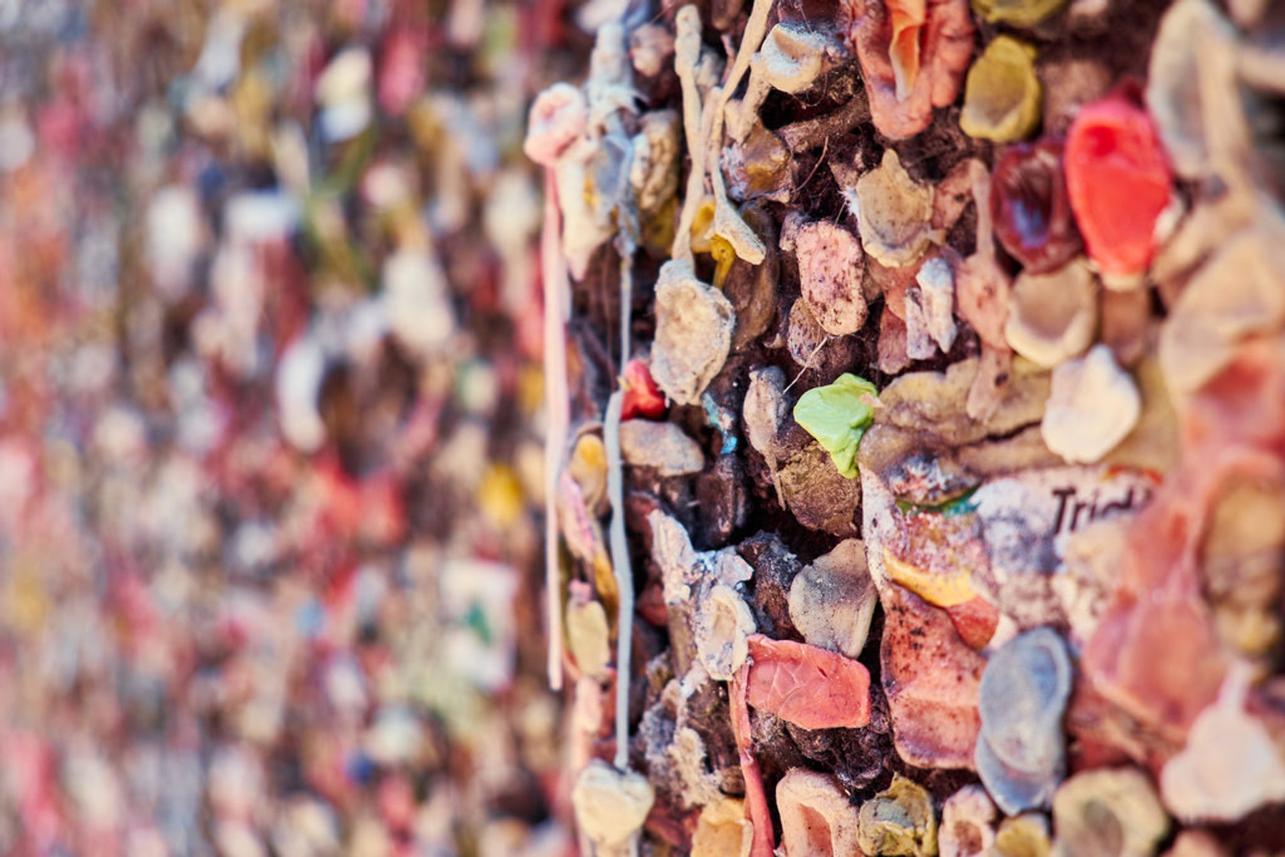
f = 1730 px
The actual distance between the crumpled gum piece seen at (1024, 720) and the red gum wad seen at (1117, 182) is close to 9.6 centimetres.
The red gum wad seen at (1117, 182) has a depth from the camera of 29.1 centimetres.
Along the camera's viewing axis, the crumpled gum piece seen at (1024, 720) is 31.0 centimetres out.
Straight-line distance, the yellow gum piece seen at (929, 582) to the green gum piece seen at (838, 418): 4.1 centimetres.
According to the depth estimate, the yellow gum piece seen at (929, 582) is 33.4 centimetres from the camera.
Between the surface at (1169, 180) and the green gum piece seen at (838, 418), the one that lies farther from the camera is the green gum piece seen at (838, 418).
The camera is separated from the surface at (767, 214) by 37.8 centimetres.
